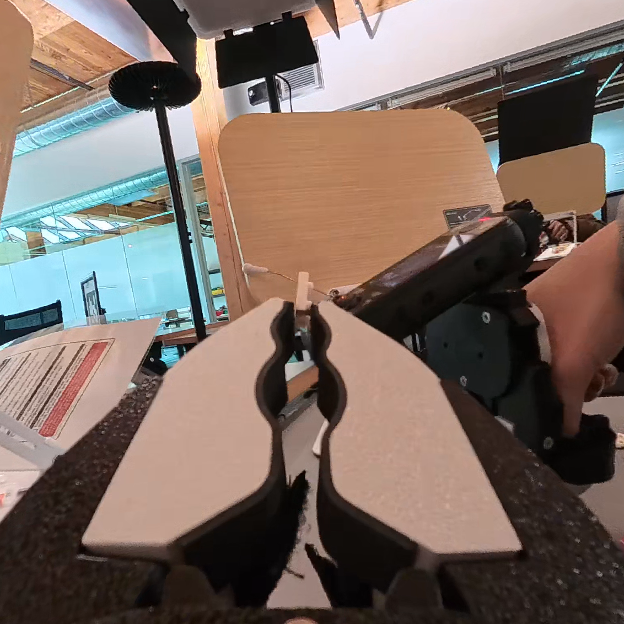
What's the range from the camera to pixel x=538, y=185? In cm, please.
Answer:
164.5
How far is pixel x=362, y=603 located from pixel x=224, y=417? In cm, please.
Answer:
19.9
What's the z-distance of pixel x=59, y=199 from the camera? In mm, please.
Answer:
4827
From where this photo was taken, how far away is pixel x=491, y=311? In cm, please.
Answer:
21.1
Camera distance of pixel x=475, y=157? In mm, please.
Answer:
579
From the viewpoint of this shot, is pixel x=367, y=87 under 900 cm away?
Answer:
Yep.
